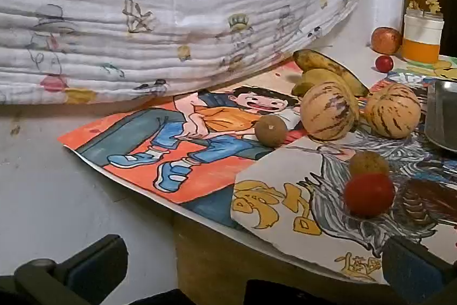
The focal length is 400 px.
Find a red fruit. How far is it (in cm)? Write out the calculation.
Position in the image: (368, 195)
Edges: (369, 173), (369, 217)
Size in the image = 217 − 173 = 44 px
Physical size ≈ 2.8 cm
Distance = focal length × physical size / size in the image = 400 × 2.8 / 44 = 25.5 cm
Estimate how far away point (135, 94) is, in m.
0.358
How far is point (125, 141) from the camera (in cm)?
32.3
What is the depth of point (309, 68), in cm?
50.4
